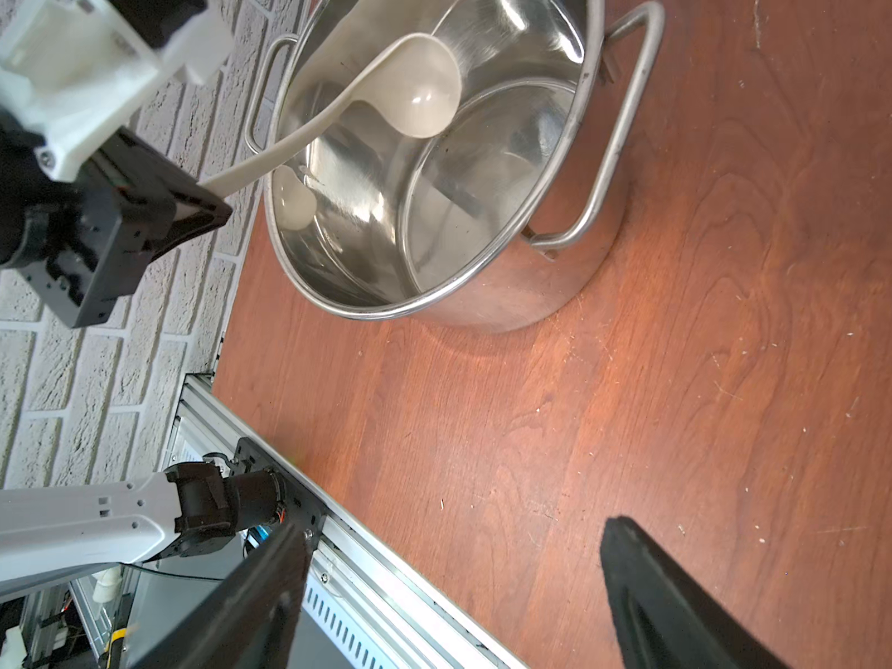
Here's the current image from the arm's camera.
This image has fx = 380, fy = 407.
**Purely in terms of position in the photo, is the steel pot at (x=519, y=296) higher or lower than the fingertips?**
higher

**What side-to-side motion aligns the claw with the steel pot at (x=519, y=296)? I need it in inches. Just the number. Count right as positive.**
1.6

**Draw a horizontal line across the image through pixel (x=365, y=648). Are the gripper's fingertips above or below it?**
above

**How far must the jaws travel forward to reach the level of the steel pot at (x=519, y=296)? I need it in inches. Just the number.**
7.2

